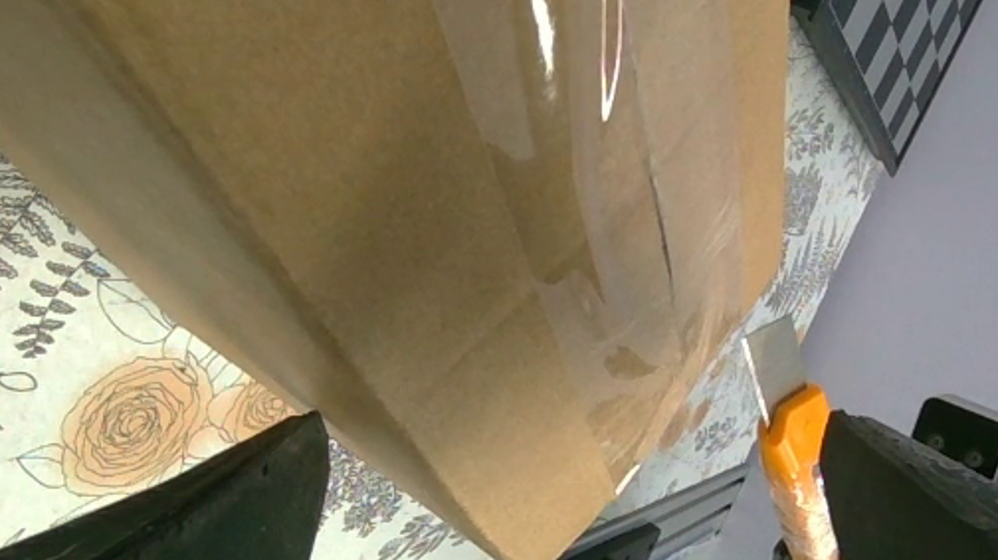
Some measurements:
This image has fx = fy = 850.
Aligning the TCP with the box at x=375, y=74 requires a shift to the left.
